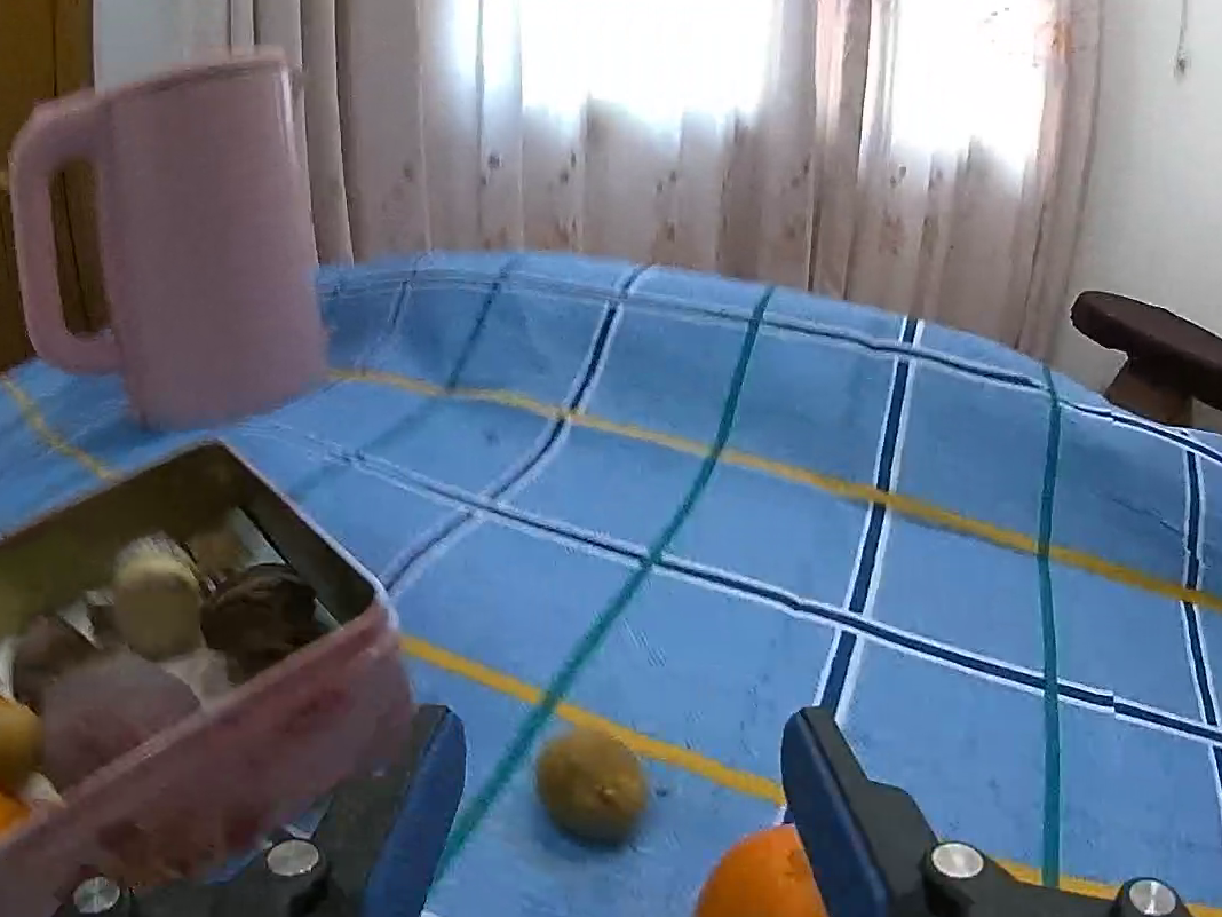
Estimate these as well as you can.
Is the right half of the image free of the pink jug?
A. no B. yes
B.
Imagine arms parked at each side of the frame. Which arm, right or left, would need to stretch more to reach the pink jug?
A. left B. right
B.
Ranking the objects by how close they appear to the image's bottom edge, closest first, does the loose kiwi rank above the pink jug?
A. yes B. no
A.
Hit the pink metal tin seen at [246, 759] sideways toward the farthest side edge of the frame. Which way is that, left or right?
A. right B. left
A.
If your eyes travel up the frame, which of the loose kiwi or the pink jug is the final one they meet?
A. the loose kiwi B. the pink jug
B.
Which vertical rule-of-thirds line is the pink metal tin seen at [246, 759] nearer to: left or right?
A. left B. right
A.
